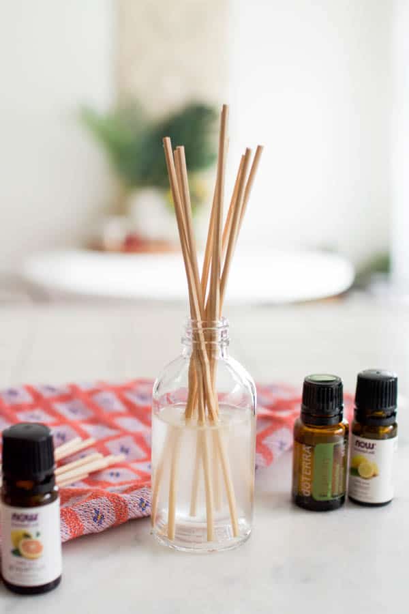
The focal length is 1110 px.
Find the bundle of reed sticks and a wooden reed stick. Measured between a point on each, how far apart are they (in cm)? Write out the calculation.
Bundle of reed sticks: at (206, 323), depth ~ 52.8 cm
Wooden reed stick: at (190, 276), depth ~ 52.0 cm
Gap in the image plane ~ 2.3 cm
Depth gap = 52.8 - 52.0 = 0.8 cm
Straight-line distance = sqrt(gap in the image plane**2 + depth gap**2) = sqrt(2.3**2 + 0.8**2) = 2.4 cm
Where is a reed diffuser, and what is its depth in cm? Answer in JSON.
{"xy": [206, 385], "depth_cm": 52.5}
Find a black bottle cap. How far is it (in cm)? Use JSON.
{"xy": [376, 397], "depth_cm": 57.0}
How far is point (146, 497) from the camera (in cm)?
56.3
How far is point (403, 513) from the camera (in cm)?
58.0
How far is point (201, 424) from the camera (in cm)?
52.7
